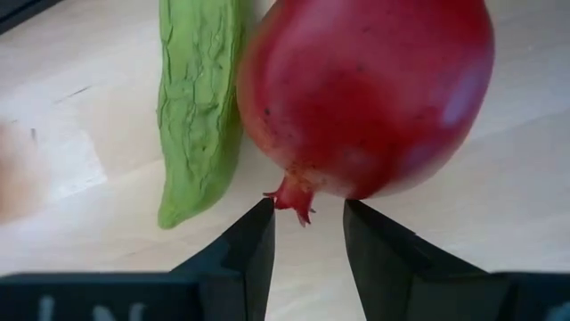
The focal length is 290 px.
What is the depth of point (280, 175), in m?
0.15
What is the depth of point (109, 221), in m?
0.17
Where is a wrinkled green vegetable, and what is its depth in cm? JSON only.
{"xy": [200, 98], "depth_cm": 12.1}
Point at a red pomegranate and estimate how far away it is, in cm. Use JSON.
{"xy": [370, 89], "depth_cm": 7.5}
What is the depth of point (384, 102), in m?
0.07
